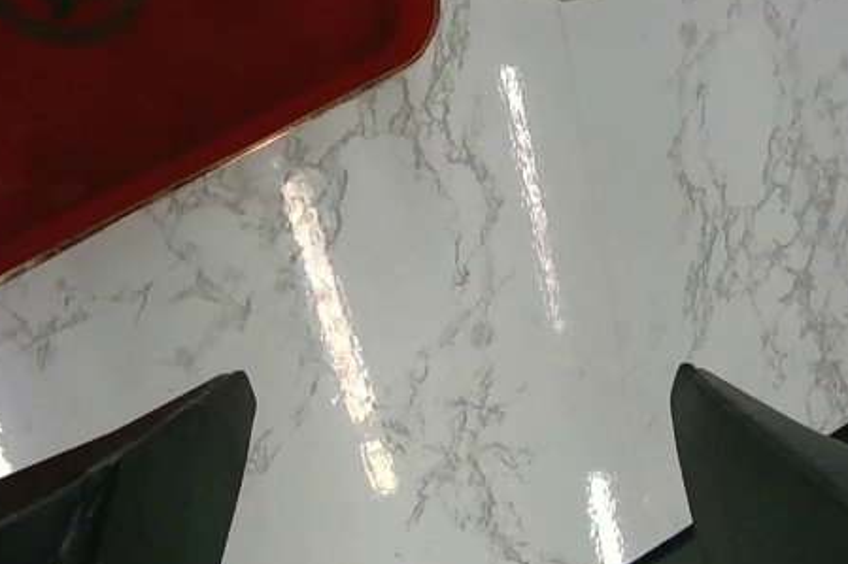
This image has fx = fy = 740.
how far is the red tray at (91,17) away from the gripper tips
19.9 centimetres
